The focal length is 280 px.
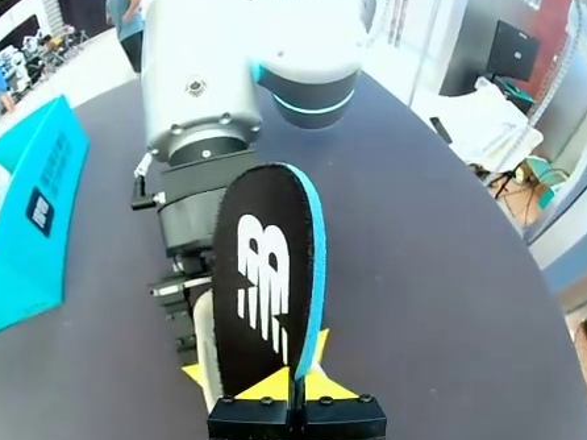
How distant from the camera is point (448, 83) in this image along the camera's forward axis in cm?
145.5

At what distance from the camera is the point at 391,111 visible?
49.2 cm

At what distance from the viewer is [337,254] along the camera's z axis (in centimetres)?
30.2

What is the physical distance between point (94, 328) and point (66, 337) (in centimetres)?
5.0

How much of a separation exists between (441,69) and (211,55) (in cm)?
182.3

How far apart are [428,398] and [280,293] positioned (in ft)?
0.733

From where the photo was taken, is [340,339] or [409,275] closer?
[340,339]

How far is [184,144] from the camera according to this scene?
0.605 feet

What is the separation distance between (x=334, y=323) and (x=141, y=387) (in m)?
0.208

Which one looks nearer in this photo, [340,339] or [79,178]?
[340,339]

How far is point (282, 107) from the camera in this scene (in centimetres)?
30.1

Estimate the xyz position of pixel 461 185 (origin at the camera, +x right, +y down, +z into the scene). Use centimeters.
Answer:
(26.1, -6.4, 37.9)

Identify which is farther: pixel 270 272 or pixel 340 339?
pixel 340 339

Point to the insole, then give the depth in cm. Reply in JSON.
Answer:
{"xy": [269, 279], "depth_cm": 10.4}

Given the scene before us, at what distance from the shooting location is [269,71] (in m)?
0.231

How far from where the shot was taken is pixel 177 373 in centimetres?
22.1

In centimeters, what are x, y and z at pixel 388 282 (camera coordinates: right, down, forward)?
(10.3, 6.5, 28.2)

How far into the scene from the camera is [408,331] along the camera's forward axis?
24.9 cm
